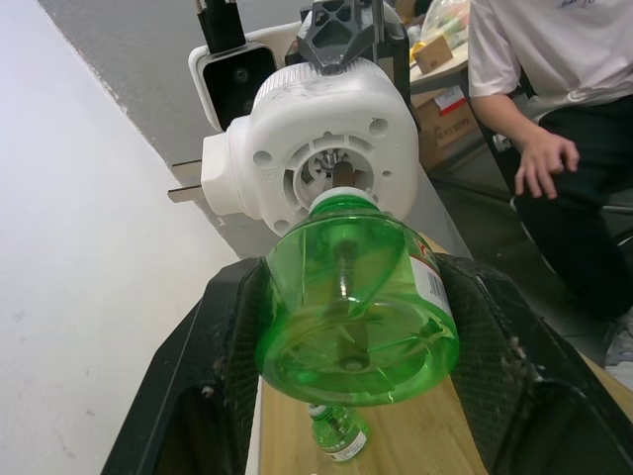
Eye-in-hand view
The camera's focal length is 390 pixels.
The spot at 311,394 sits 8.8 centimeters from the camera.
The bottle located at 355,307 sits 7.3 centimeters from the camera.
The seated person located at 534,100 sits 91.6 centimeters from the camera.
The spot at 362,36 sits 12.4 centimeters from the camera.
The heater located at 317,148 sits 11.6 centimeters from the camera.
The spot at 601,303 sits 89.8 centimeters from the camera.
